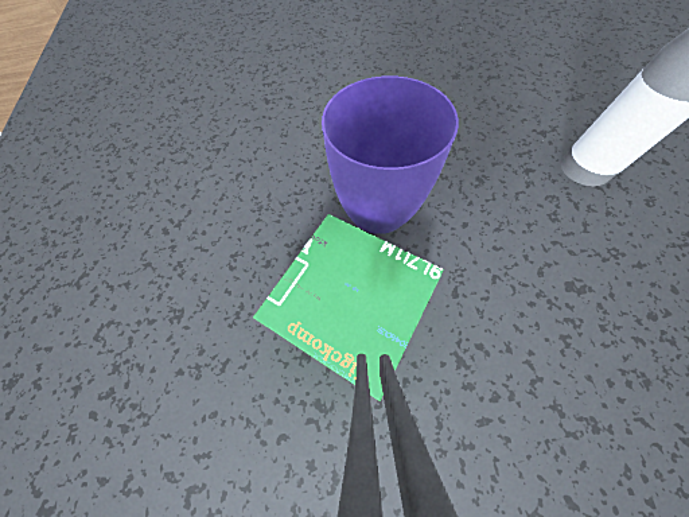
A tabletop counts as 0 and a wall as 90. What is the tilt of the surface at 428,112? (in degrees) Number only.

89

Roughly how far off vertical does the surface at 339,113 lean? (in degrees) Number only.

1

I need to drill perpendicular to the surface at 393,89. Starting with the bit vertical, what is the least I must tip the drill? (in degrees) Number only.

90

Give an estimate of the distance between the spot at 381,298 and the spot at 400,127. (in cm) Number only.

14

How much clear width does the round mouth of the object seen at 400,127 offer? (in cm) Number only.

8

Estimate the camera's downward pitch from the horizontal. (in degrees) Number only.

65

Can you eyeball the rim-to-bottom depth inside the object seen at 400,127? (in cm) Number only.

9

